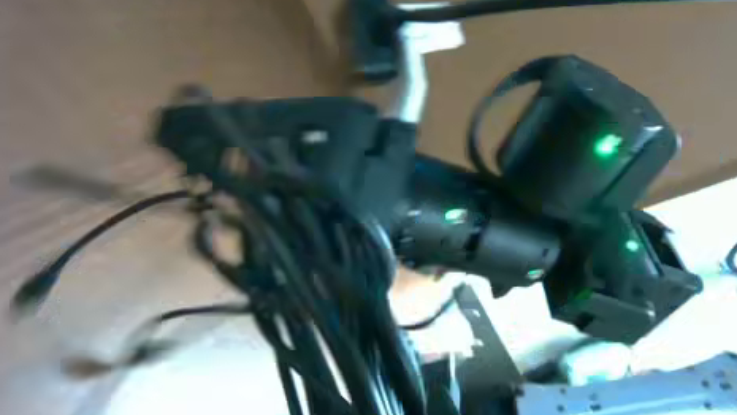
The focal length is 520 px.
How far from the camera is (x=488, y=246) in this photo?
259mm

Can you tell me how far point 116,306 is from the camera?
35.0cm

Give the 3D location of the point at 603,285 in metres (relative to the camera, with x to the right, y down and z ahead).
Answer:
(0.124, 0.041, 0.260)

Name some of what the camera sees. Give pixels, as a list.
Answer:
- cables (324, 309)

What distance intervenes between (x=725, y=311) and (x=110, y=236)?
1.337ft

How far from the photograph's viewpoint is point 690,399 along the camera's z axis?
0.39 metres

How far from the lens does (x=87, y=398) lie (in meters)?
0.31

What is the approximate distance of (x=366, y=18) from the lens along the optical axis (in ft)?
0.82

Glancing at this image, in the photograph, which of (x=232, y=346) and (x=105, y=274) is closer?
(x=105, y=274)

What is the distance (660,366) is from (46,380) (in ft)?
1.48

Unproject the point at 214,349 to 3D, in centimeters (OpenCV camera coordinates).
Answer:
(-11.8, 11.0, 40.7)

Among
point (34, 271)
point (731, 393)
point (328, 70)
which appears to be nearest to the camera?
point (34, 271)

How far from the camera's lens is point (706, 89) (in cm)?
76.5

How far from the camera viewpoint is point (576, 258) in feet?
0.88

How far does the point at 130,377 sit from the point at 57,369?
46 millimetres

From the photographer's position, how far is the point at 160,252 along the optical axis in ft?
1.32

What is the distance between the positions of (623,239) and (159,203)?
1.112 feet

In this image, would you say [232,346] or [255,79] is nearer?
[232,346]
